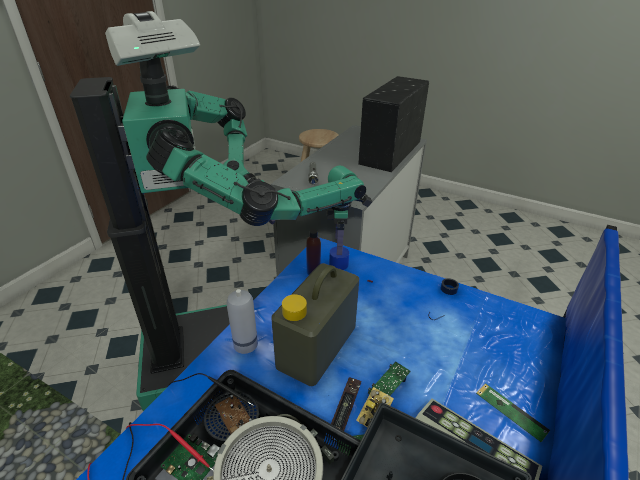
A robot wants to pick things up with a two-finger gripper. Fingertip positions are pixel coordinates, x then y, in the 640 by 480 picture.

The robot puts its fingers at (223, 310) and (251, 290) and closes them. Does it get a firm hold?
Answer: Yes

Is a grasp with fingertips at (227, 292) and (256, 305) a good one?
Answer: Yes

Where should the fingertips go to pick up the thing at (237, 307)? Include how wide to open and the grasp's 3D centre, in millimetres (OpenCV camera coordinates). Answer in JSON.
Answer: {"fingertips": [[224, 306], [255, 295]], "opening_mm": 79, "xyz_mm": [-195, 150, 1031]}

